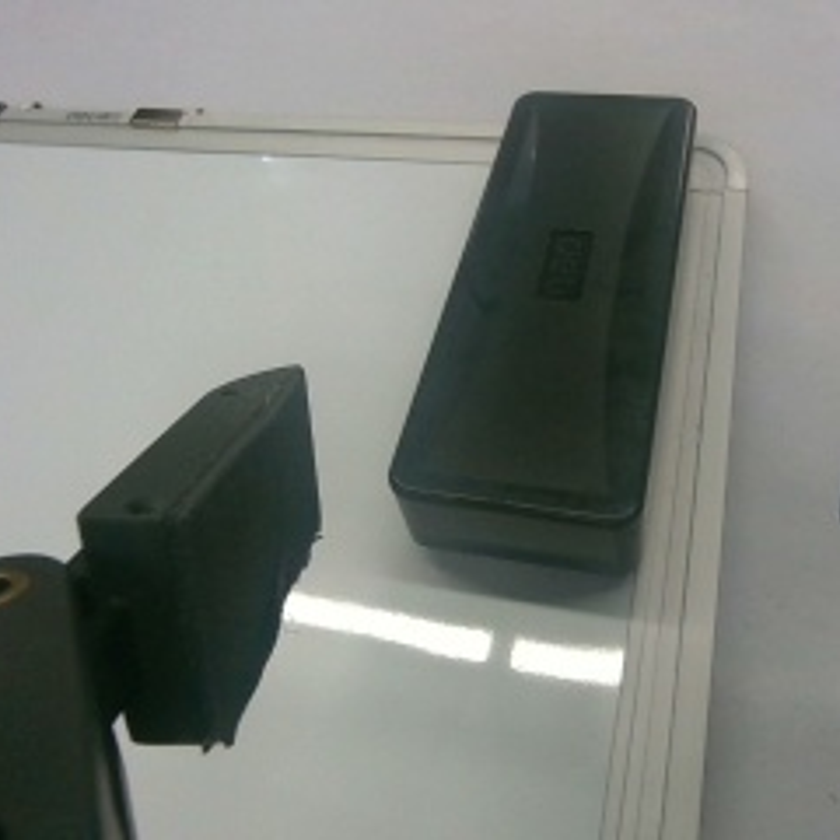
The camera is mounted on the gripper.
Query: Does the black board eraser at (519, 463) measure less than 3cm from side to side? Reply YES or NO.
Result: NO
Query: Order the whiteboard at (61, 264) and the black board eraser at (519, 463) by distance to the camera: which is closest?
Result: black board eraser
